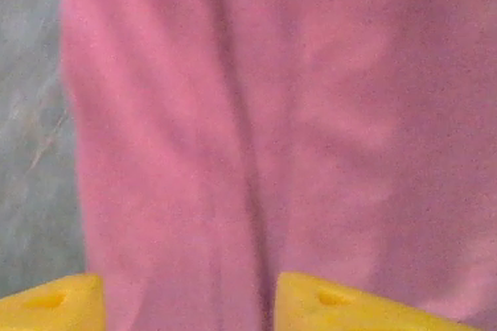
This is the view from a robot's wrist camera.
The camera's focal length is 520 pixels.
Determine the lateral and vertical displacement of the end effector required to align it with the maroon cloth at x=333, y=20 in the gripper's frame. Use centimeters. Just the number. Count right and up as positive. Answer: [+5.1, +1.9]
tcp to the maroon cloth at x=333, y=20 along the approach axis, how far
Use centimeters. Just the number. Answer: 10.7
